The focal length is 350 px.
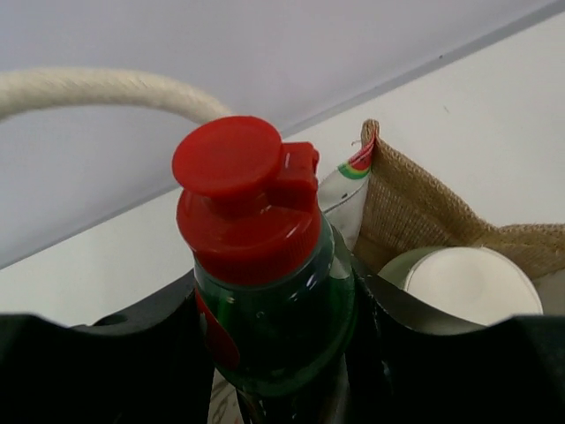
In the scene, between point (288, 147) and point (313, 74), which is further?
point (313, 74)

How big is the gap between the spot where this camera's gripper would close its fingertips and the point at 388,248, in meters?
0.118

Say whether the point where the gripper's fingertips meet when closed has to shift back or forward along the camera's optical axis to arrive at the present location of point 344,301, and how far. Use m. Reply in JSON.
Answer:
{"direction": "back", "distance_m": 0.052}

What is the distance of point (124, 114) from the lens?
27.1 centimetres

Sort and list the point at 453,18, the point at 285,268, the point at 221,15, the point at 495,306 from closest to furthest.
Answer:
the point at 285,268 → the point at 495,306 → the point at 221,15 → the point at 453,18

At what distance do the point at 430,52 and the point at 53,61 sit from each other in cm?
33.9

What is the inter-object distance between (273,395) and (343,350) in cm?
2.4

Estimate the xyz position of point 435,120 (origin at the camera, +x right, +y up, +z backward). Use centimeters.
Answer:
(14.4, 9.0, -32.8)

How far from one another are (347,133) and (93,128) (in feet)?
0.734

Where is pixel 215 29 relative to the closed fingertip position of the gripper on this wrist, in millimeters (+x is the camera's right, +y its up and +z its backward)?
(-48, 149, -93)

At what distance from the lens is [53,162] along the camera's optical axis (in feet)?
0.919

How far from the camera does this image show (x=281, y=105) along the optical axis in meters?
0.333

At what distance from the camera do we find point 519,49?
344 millimetres

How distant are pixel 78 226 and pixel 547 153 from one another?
0.449m

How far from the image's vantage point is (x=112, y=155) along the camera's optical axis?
11.80 inches

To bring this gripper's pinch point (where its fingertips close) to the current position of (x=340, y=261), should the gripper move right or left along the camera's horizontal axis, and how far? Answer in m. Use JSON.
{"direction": "right", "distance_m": 0.017}

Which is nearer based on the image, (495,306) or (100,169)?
(495,306)

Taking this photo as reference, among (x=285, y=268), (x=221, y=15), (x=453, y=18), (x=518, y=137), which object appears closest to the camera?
(x=285, y=268)

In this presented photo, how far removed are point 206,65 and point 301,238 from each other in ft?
0.757

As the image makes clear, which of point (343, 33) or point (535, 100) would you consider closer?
point (343, 33)

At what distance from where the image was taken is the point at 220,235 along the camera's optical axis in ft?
0.251

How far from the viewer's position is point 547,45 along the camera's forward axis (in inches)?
13.38

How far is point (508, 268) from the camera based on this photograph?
124mm

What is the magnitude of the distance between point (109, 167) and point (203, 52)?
13.7 centimetres

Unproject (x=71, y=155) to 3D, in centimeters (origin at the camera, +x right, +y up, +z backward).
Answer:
(-17.6, 4.9, -28.2)

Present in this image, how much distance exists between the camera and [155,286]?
304mm

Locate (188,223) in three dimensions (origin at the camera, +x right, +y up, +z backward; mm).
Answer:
(-22, -2, -79)
